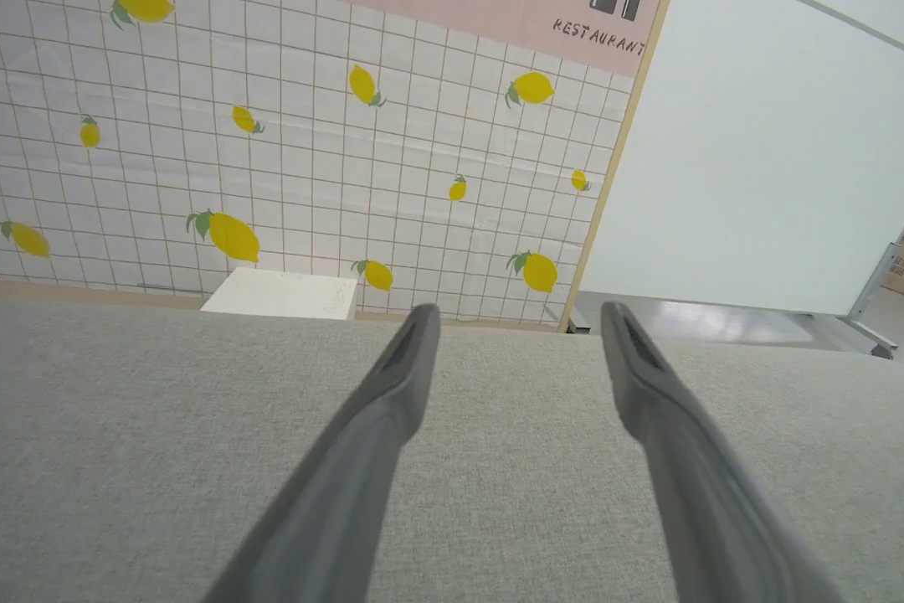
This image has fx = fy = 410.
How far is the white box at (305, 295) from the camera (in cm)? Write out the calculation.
Actual size ≈ 22.3 cm
Opposite edges: (217, 289), (353, 299)
Size in the image = sqrt((353 - 217)^2 + (299 - 289)^2) = 136 px
Distance = focal length * actual size / size in the image = 410 * 22.3 / 136 = 67.2 cm
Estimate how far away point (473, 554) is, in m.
0.18
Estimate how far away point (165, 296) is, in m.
0.75
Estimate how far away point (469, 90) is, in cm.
68.7
